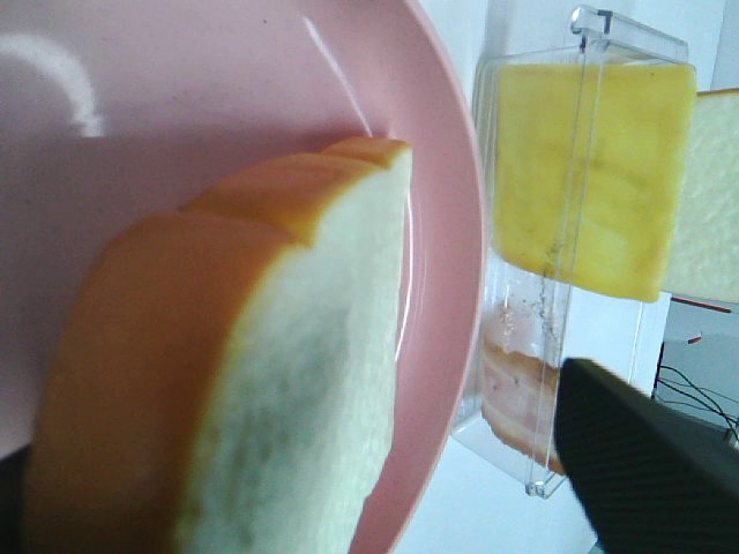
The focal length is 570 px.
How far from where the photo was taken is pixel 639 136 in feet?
0.638

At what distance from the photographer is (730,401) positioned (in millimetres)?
2048

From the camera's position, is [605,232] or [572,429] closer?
[572,429]

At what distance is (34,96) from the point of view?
10.8 cm

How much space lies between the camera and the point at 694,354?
6.889 ft

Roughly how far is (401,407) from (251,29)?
0.140m

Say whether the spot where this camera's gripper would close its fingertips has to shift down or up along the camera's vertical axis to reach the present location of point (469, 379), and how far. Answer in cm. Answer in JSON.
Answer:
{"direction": "down", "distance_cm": 2.9}

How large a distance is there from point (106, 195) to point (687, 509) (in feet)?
0.390

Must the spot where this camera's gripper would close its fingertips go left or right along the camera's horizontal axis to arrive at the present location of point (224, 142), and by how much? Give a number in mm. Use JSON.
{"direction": "left", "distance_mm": 36}

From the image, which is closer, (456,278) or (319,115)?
(319,115)

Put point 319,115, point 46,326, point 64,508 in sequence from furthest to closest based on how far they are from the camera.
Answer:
1. point 319,115
2. point 46,326
3. point 64,508

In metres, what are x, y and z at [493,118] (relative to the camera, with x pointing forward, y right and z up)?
(0.235, 0.052, 0.055)

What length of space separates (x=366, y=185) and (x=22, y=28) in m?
0.068

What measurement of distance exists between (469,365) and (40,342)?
0.462 feet

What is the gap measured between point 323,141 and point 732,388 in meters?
2.333

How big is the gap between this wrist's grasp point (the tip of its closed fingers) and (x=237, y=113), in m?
0.078

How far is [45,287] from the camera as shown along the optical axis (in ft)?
0.387

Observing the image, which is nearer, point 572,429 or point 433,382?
point 572,429

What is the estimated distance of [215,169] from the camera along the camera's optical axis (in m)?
0.142

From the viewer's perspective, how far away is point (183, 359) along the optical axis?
0.068 m

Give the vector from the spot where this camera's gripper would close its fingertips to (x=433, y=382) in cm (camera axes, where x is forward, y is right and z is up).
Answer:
(9.2, 2.5, -1.7)

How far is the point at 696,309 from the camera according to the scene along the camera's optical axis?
5.202 feet

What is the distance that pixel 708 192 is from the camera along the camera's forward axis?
278 mm

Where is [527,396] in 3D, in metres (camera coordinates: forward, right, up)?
(0.238, 0.067, -0.060)

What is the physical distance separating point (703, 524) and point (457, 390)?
13.8 cm

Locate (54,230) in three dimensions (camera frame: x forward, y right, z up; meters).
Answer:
(0.117, -0.064, 0.004)

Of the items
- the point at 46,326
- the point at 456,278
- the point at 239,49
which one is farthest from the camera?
the point at 456,278
